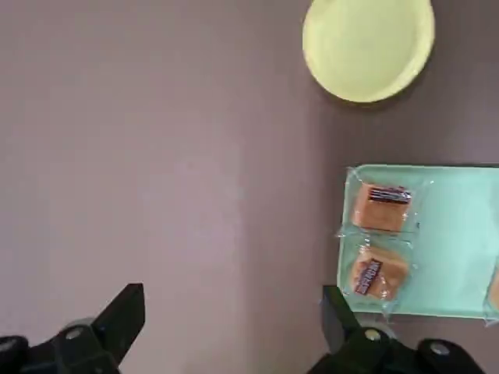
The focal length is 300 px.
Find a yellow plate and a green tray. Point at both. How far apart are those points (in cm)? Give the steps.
Yellow plate: at (366, 47), depth ≈ 45.4 cm
Green tray: at (456, 249), depth ≈ 51.0 cm
Difference across the image ≈ 36.3 cm
Depth difference = 51.0 − 45.4 = 5.6 cm
Straight-line distance = √(difference across the image² + depth difference²) = √(36.3² + 5.6²) = 36.7 cm
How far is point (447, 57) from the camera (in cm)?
45.1
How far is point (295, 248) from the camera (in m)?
0.530
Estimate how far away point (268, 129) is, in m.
0.494
